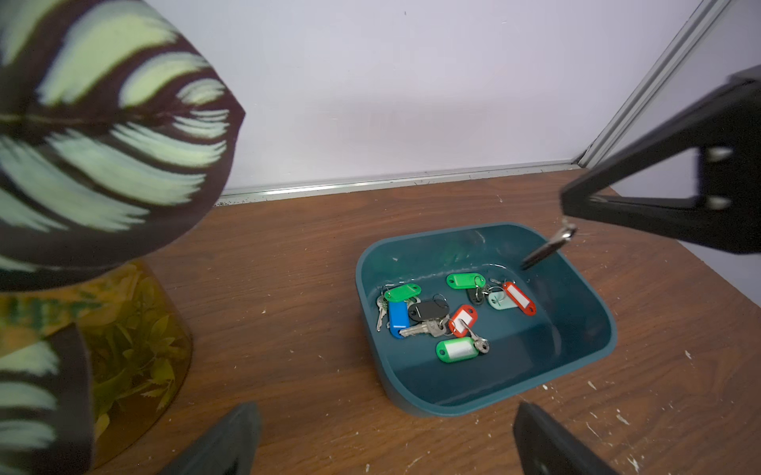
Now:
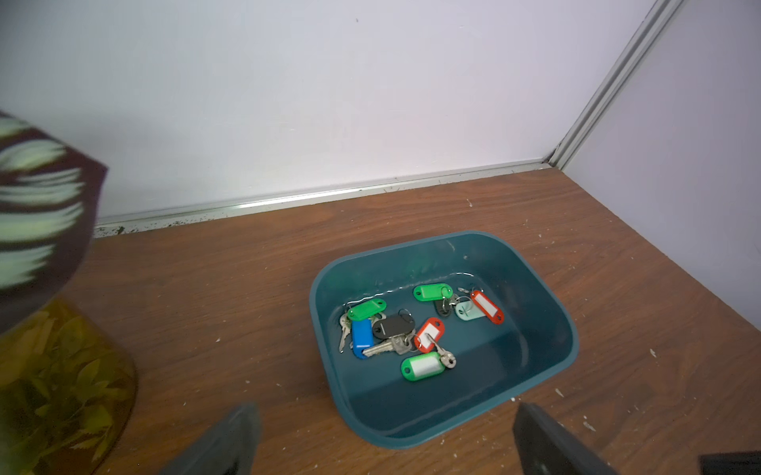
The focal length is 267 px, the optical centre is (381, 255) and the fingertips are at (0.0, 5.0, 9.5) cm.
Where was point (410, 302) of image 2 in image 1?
[444, 289]
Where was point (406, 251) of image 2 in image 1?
[443, 238]
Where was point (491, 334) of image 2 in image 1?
[523, 324]
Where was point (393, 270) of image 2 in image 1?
[428, 256]
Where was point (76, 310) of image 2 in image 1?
[150, 272]
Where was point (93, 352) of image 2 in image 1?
[158, 312]
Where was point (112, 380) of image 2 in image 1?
[176, 338]
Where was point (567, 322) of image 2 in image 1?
[606, 315]
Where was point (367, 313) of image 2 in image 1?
[403, 296]
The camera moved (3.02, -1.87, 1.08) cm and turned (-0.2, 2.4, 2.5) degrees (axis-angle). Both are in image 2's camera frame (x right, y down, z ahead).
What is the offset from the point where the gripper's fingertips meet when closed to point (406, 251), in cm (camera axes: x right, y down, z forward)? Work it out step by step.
Same point in image 1: (443, 238)
Lens distortion: small
Corrected for the turn = (443, 238) rotated by (0.2, -2.4, -2.5) degrees = (431, 235)
Parallax in x = 431 - 406 = 25 px
Pixels from centre = 431 - 381 = 50 px
Depth = (focal length × move right - pixels from centre × move ahead) / parallax = (267 × 3.02 - 50 × 1.08) / 25 = (806.34 - 54) / 25 = 752.34 / 25 = 30.1 cm
Right of the camera = (x - centre x) × depth / focal length = (406 - 381) × 30.1 / 267 = 2.8 cm
Down from the camera = (y - centre y) × depth / focal length = (251 - 255) × 30.1 / 267 = -0.5 cm
Offset = (right, down, depth) - fingertips = (2.8, -0.5, 30.1) - (0.0, 5.0, 9.5) = (2.8, -5.5, 20.6) cm
If I closed now, would that point be between the fingertips? no
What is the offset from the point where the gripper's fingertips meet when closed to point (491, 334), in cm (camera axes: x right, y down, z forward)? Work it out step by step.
Same point in image 1: (523, 324)
Lens distortion: small
Corrected for the turn = (523, 324) rotated by (0.2, -2.4, -2.5) degrees = (512, 316)
Parallax in x = 512 - 491 = 21 px
Pixels from centre = 512 - 381 = 131 px
Depth = (focal length × move right - pixels from centre × move ahead) / parallax = (267 × 3.02 - 131 × 1.08) / 21 = (806.34 - 141.48) / 21 = 664.86 / 21 = 31.7 cm
Right of the camera ≈ 13.0 cm
Down from the camera ≈ 8.7 cm
Offset = (right, down, depth) - fingertips = (13.0, 8.7, 31.7) - (0.0, 5.0, 9.5) = (13.0, 3.7, 22.2) cm
If I closed now, would that point be between the fingertips? no
